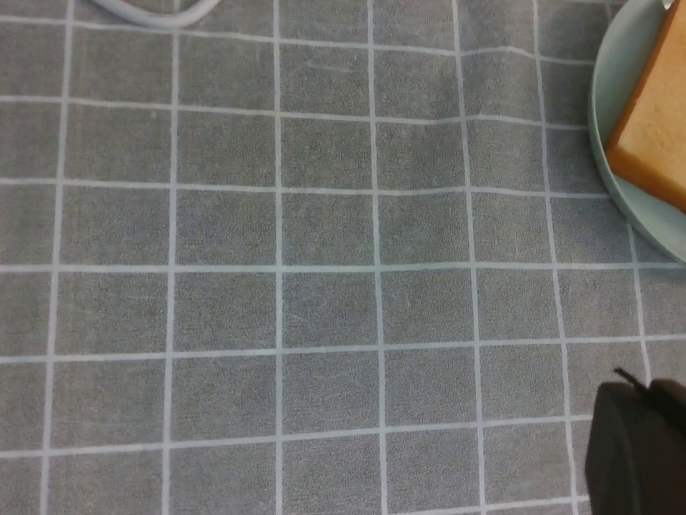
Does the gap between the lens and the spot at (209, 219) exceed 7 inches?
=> Yes.
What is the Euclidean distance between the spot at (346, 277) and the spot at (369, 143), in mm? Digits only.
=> 68
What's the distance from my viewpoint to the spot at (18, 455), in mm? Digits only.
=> 266
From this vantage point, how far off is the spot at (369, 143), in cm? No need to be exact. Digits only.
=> 32
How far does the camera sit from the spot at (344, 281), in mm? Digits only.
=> 308
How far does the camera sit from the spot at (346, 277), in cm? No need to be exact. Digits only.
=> 31
